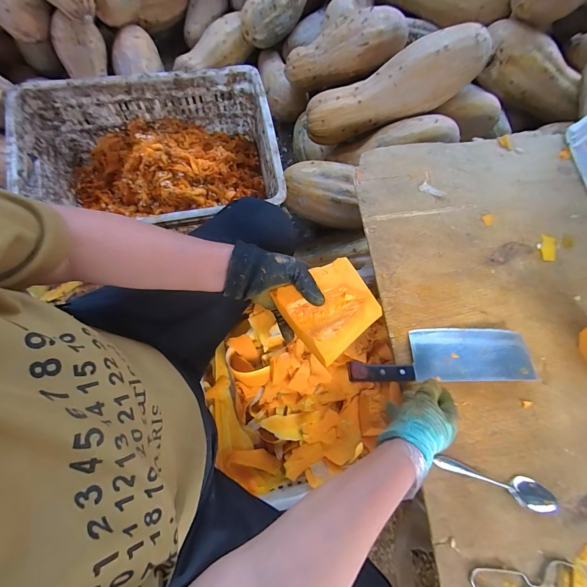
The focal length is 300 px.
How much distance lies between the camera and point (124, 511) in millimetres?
194

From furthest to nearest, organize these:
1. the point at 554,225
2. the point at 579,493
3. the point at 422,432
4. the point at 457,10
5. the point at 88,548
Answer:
1. the point at 457,10
2. the point at 554,225
3. the point at 579,493
4. the point at 422,432
5. the point at 88,548

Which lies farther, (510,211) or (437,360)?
(510,211)

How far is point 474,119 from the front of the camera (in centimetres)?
68.0

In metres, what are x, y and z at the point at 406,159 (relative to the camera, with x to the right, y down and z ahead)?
(0.211, -0.249, 0.567)

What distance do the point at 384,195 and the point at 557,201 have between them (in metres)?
0.31

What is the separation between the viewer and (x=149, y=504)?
21.0 cm

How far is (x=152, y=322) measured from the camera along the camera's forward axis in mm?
391

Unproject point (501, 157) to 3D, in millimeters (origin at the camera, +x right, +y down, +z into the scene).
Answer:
(386, -253, 565)

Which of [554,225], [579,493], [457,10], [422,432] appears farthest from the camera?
[457,10]

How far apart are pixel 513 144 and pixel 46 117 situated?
95.0 centimetres

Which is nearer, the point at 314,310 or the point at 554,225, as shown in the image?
the point at 314,310

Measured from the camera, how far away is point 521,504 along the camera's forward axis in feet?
1.34

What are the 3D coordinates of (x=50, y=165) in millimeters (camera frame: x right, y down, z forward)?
(-527, -279, 661)

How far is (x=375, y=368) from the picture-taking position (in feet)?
1.49

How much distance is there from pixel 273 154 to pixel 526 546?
764mm

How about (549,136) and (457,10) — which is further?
(457,10)

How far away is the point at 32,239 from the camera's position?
23.6cm

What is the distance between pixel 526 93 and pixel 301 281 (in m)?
0.80

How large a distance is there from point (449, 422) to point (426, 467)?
2.57 inches

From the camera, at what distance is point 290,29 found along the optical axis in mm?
857

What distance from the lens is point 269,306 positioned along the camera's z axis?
0.40 m

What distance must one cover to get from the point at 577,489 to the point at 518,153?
55.6 centimetres
